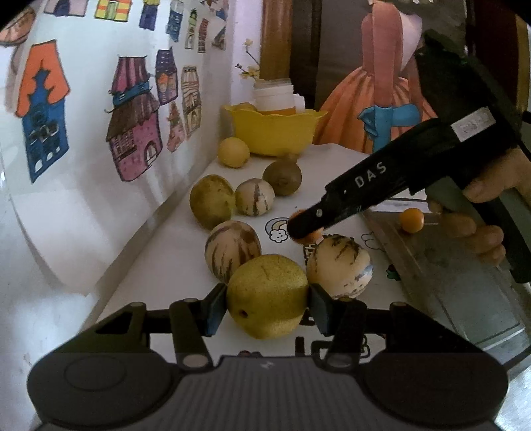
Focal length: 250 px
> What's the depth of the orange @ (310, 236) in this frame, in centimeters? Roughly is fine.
Approx. 20 cm
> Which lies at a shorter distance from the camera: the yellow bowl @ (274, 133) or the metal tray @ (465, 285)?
The metal tray
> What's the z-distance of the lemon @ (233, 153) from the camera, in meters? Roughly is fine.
Approx. 0.41 m
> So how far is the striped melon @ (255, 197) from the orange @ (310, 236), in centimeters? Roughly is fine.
Approx. 10 cm
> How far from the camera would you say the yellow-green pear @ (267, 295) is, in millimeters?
Approx. 129 mm
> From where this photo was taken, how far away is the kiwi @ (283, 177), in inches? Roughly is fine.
Approx. 13 in
